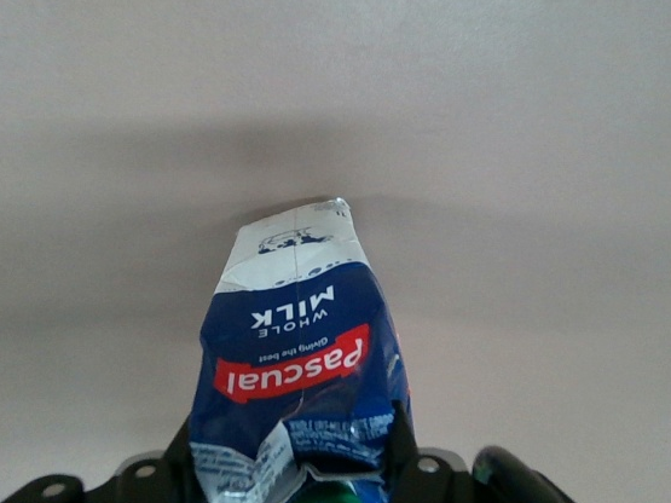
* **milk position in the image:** (296, 370)
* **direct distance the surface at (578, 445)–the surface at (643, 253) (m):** 0.19
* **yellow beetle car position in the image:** not found
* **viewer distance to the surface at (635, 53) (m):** 0.30
